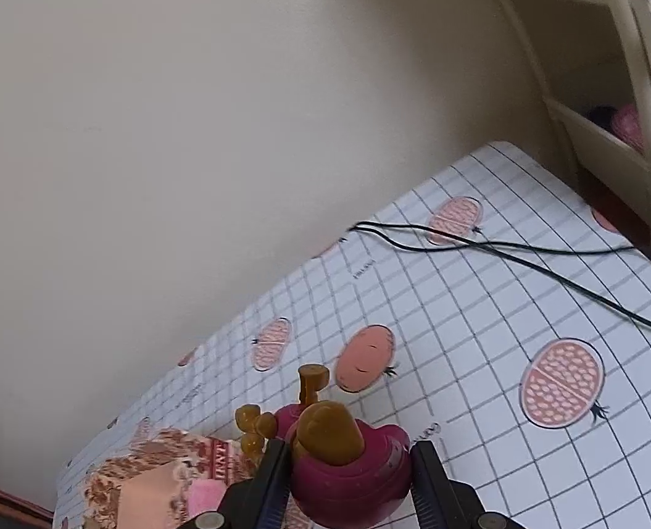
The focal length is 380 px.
what depth is the point at 626,139 at
A. 14.2 cm
B. 31.2 cm
Answer: B.
Which is farther from the spot the photo was taken from, the point at 152,135 or the point at 226,342?
A. the point at 226,342
B. the point at 152,135
Answer: A.
is the point at 483,436 nearer to camera compared to the point at 368,412
A. No
B. Yes
Answer: B.
Of the point at 618,299 and the point at 625,213, which sits deeper in the scene?
A. the point at 618,299
B. the point at 625,213
Answer: B.
If I drew a straight line from the point at 626,139 to the point at 226,342, how long would it be?
A. 58.4 cm
B. 31.4 cm
C. 108.9 cm
Answer: A.
Not the pixel distance, the real one: how far is the point at 368,412 from the point at 625,213?
A. 89.7 cm
B. 44.8 cm
Answer: B.
